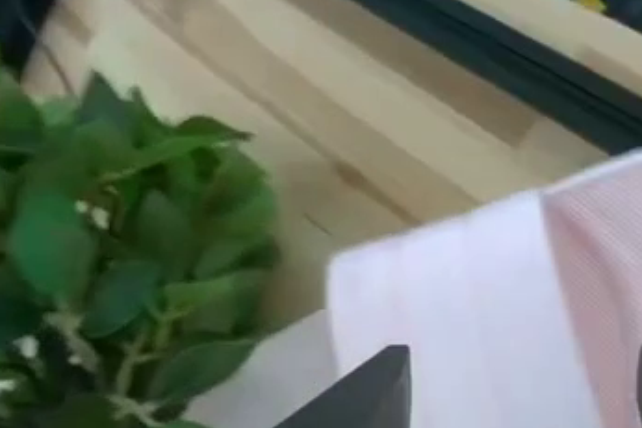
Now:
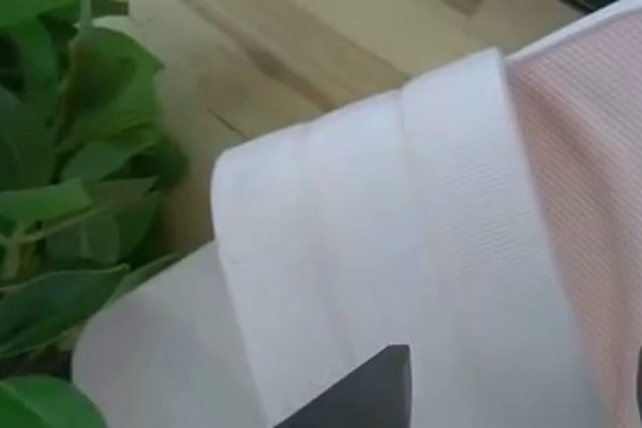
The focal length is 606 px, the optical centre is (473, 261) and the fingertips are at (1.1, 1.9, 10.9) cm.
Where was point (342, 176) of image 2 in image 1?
[425, 280]
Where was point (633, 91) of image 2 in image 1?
[633, 223]
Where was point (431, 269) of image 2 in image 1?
[485, 349]
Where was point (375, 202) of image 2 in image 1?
[449, 299]
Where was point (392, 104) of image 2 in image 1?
[462, 226]
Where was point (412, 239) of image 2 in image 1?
[473, 327]
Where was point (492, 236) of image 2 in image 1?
[531, 325]
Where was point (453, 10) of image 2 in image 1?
[502, 142]
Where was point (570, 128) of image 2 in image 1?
[591, 245]
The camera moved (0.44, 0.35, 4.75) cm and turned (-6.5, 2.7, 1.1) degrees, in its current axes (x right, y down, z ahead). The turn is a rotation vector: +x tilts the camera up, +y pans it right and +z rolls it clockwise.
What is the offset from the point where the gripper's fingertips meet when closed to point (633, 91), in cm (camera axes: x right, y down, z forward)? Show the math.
Same point in image 1: (633, 223)
Lens distortion: small
Corrected for the turn = (633, 223) rotated by (6.5, -2.7, -1.1) degrees = (603, 151)
Disparity in y = 151 - 91 = 60 px
Pixels from centre = 151 - 261 = -110 px
Depth = (focal length · move down - pixels from centre · move ahead) / disparity = (606 · 0.35 - (-110) · 4.75) / 60 = (212.1 - (-522.5)) / 60 = 734.6 / 60 = 12.2 cm
Right of the camera = (x - centre x) · depth / focal length = (633 - 473) · 12.2 / 606 = 3.2 cm
Down from the camera = (y - centre y) · depth / focal length = (91 - 261) · 12.2 / 606 = -3.4 cm
From the fingertips = (right, down, depth) - fingertips = (3.2, -3.4, 12.2) - (1.1, 1.9, 10.9) = (2.1, -5.3, 1.3) cm
Is that point where the fingertips would close? no
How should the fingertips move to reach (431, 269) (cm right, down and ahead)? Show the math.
Same point in image 1: (485, 349)
Lens distortion: small
Corrected for the turn = (485, 349) rotated by (6.5, -2.7, -1.1) degrees = (457, 280)
Disparity in x = 457 - 431 = 26 px
Pixels from centre = 457 - 473 = -16 px
Depth = (focal length · move right - pixels from centre · move ahead) / disparity = (606 · 0.44 - (-16) · 4.75) / 26 = (266.64 - (-76)) / 26 = 342.64 / 26 = 13.2 cm
Right of the camera = (x - centre x) · depth / focal length = (431 - 473) · 13.2 / 606 = -0.9 cm
Down from the camera = (y - centre y) · depth / focal length = (269 - 261) · 13.2 / 606 = 0.2 cm
From the fingertips = (right, down, depth) - fingertips = (-0.9, 0.2, 13.2) - (1.1, 1.9, 10.9) = (-2.0, -1.7, 2.3) cm
Is that point where the fingertips would close? no
